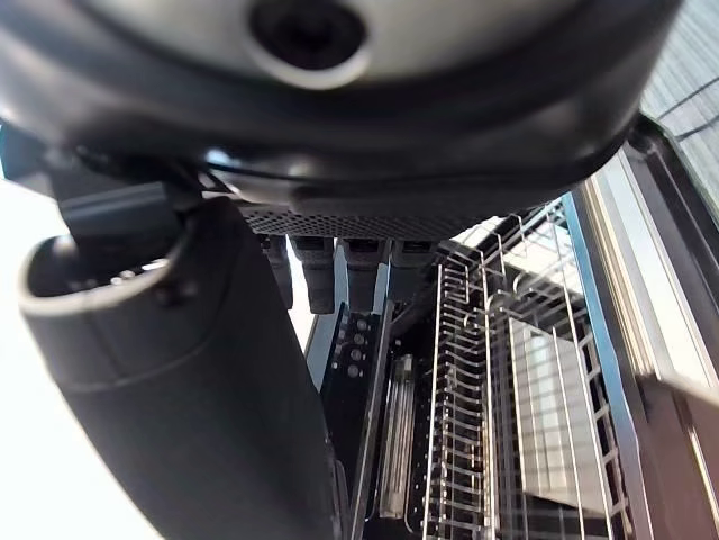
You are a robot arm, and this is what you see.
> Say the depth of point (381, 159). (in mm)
55 mm
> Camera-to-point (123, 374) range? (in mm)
49 mm
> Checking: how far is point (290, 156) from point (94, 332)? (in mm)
37 mm
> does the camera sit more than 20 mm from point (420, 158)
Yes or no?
Yes
